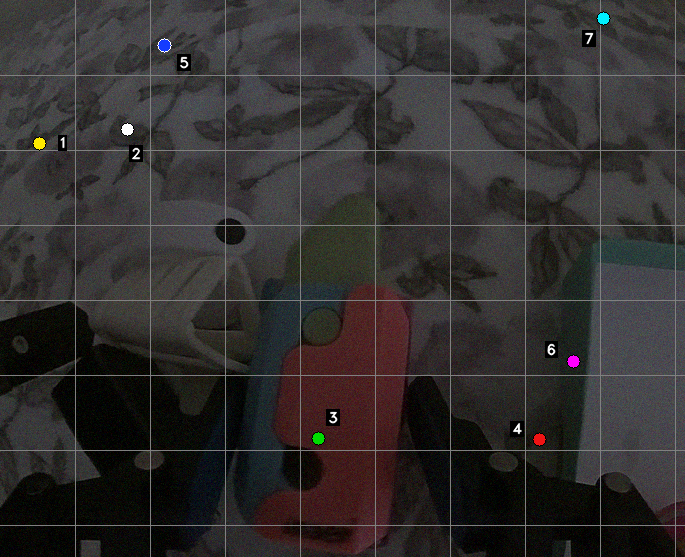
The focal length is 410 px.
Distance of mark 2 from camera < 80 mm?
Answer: No.
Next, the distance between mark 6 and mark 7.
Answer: 244 mm.
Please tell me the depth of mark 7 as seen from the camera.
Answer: 191 mm.
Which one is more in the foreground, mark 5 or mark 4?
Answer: Mark 4.
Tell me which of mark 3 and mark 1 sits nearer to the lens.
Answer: Mark 3.
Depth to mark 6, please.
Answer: 110 mm.
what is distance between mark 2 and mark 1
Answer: 109 mm.
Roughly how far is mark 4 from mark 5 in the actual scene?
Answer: 331 mm.
